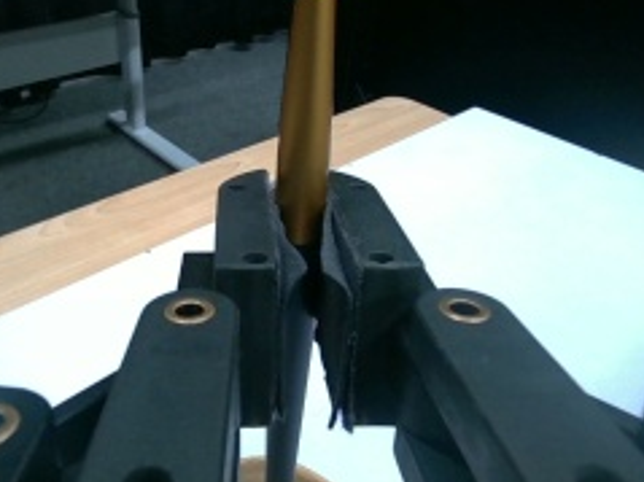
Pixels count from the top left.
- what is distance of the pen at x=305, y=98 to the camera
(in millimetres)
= 99
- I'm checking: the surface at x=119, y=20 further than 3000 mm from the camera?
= No
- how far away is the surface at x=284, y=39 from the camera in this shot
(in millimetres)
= 2806
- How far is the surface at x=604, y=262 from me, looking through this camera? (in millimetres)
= 429
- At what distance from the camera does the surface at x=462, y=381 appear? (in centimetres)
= 6.7
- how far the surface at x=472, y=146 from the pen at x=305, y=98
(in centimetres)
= 48.4
